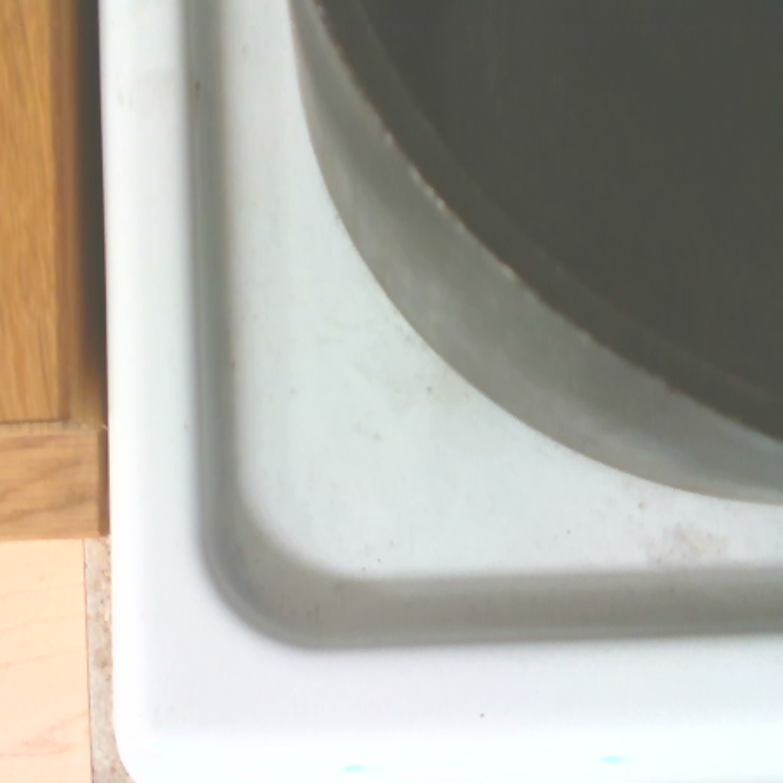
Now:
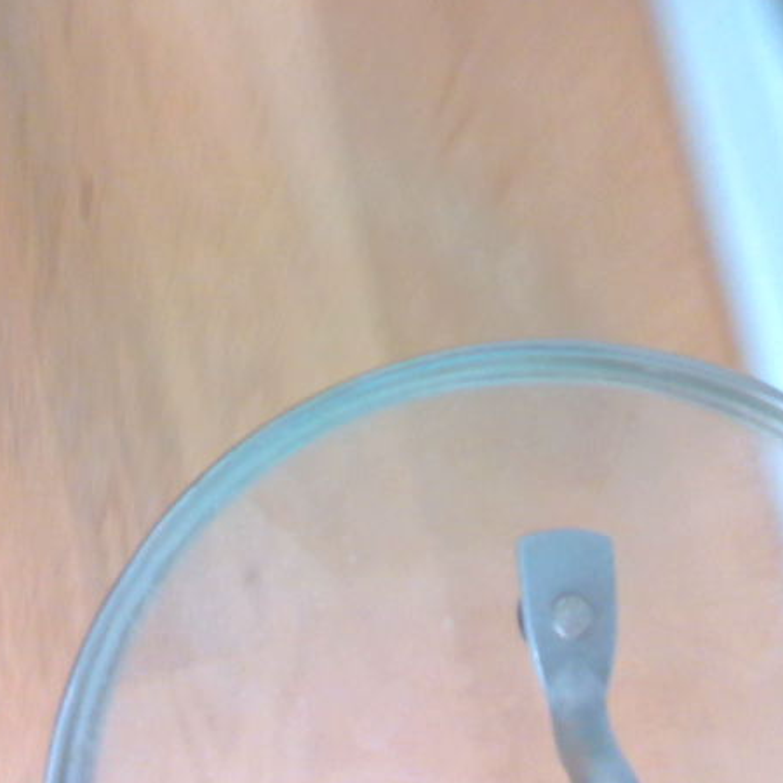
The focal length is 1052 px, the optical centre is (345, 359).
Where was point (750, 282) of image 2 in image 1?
out of view
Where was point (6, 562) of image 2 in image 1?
out of view
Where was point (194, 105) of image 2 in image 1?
out of view
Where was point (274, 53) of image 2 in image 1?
out of view
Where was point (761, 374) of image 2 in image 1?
out of view
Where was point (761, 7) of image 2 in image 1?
out of view
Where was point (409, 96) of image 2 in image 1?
out of view
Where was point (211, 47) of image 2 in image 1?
out of view
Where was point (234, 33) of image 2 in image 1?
out of view
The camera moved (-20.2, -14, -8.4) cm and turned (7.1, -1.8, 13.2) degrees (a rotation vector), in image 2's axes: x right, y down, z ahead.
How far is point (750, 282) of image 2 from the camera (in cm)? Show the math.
Match in image 1: out of view, so can't triangulate
Depth ≈ 31.7 cm
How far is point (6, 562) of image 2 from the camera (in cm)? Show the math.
Match in image 1: out of view, so can't triangulate
Depth ≈ 32.1 cm
